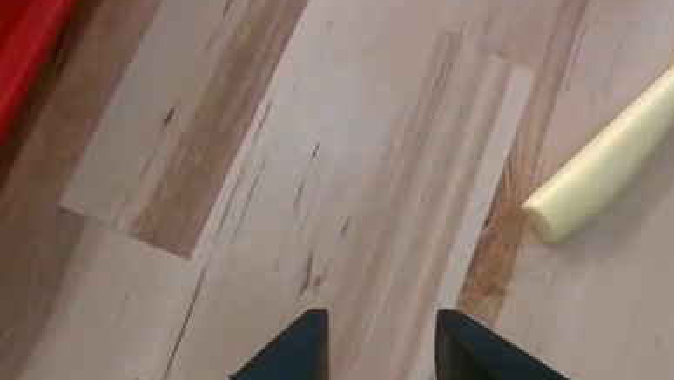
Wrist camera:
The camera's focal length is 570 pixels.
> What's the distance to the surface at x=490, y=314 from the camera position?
around 0.190 m
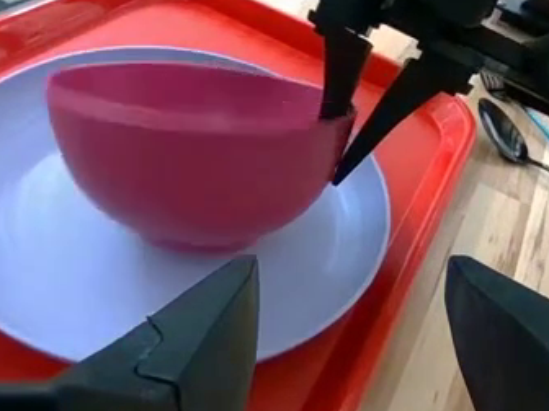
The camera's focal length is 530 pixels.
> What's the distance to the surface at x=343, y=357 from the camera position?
around 0.270 m
